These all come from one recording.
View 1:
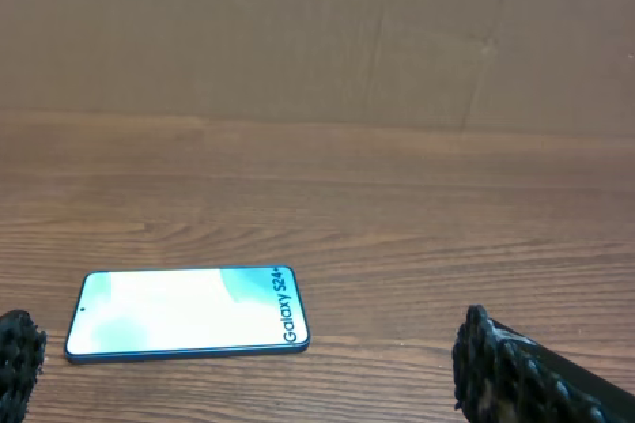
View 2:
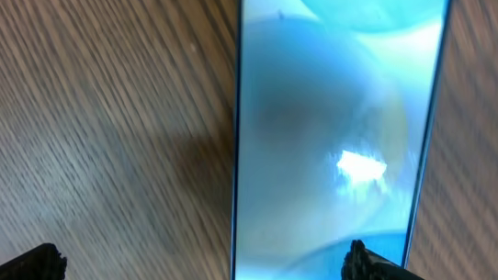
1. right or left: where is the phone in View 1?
Left.
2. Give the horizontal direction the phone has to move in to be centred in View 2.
Left.
